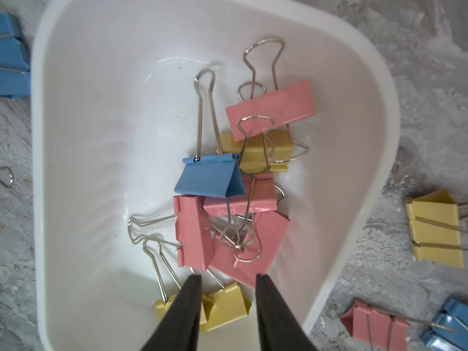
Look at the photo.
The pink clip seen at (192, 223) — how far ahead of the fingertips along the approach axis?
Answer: approximately 49 mm
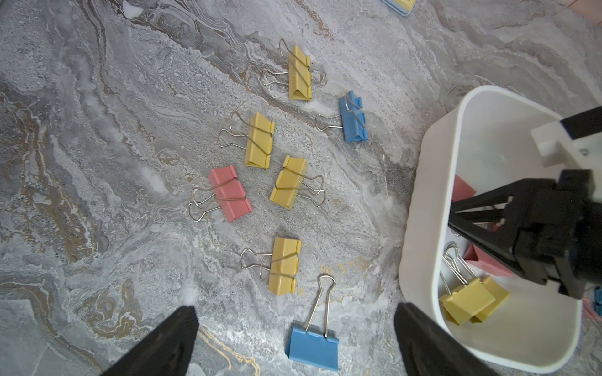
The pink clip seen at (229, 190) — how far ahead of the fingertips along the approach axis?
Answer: approximately 123 mm
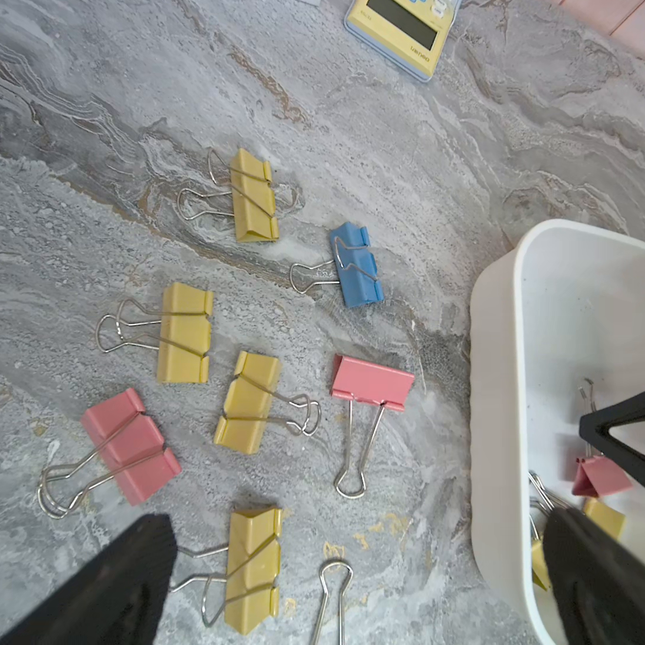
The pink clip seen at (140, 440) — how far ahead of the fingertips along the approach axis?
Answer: approximately 89 mm
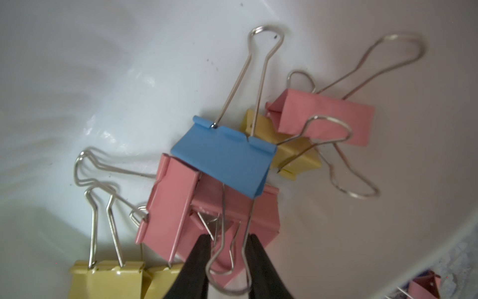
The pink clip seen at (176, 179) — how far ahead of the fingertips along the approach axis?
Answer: approximately 11 mm
